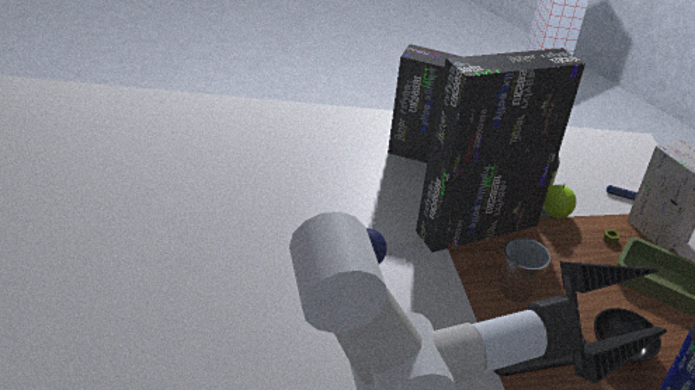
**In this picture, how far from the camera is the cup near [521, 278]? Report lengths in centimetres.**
Approximately 95.6 centimeters

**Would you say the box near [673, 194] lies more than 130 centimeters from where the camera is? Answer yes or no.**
No

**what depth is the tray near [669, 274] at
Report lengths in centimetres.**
Approximately 106.0 centimeters

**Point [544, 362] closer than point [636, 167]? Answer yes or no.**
Yes

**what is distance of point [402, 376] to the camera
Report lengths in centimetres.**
Approximately 61.8 centimeters

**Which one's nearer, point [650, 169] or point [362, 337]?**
Point [362, 337]

